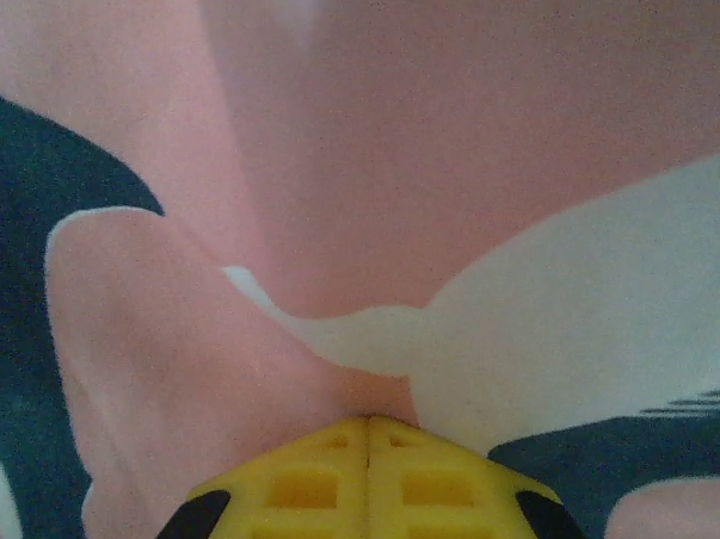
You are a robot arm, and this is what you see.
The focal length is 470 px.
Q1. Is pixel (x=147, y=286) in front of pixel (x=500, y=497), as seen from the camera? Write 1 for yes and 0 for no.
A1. 0

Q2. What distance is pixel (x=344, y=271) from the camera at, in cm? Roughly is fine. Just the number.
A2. 8

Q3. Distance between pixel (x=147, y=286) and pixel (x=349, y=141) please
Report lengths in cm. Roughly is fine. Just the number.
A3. 5

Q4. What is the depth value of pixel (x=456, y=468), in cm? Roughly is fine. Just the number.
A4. 7

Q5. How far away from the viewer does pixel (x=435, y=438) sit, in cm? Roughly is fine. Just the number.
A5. 8

